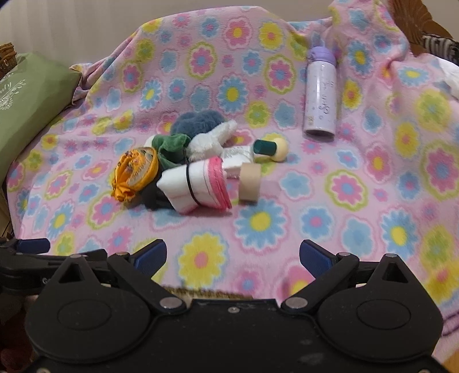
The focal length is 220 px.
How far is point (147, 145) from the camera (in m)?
0.319
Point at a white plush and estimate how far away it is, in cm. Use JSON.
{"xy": [212, 139], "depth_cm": 31.8}
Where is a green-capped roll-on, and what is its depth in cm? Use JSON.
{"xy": [271, 148], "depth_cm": 32.6}
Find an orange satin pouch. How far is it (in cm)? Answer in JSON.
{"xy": [136, 172], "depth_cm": 26.0}
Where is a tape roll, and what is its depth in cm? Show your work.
Location: (250, 182)
Opposite edges: (249, 202), (250, 163)
Size in the image = √((250 − 249)² + (202 − 163)²) = 39 px
Actual size ≈ 5.0 cm
Distance from the camera = focal length × actual size ÷ size in the image = 220 × 5.0 ÷ 39 = 28.2 cm
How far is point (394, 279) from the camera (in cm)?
6.7
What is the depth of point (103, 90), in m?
0.429
